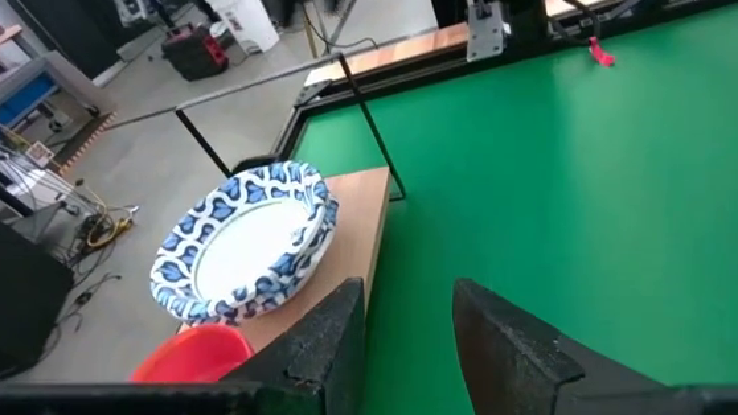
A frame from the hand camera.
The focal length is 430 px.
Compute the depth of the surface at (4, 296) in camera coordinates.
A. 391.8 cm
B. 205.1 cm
B
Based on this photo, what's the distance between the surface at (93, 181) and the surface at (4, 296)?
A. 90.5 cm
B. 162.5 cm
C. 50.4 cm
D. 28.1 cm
B
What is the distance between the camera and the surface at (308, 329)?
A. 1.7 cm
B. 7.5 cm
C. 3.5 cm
B
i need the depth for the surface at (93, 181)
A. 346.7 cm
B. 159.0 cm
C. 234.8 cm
A
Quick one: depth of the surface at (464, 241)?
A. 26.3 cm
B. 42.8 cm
B
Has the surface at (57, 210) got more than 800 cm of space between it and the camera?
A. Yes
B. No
B
